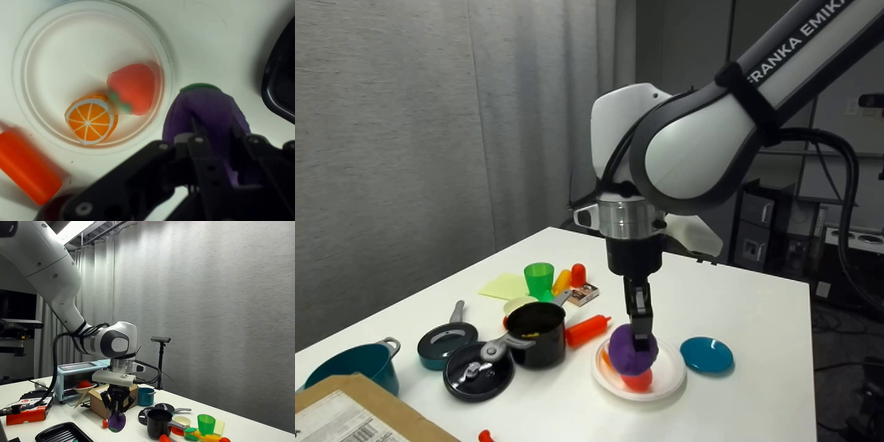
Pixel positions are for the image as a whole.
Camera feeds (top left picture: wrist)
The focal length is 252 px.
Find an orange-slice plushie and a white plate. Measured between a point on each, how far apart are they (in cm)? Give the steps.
Orange-slice plushie: at (89, 121), depth ≈ 26.2 cm
White plate: at (59, 39), depth ≈ 28.6 cm
Offset in the image plane ≈ 9.9 cm
Depth offset = 28.6 - 26.2 = 2.4 cm
Total distance = √(offset in the image plane² + depth offset²) = √(9.9² + 2.4²) = 10.2 cm
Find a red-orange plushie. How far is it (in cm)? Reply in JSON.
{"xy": [136, 87], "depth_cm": 26.2}
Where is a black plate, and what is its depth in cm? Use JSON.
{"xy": [274, 101], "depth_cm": 29.1}
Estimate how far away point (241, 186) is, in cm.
9.8
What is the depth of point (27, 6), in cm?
27.7
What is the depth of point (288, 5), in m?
0.295
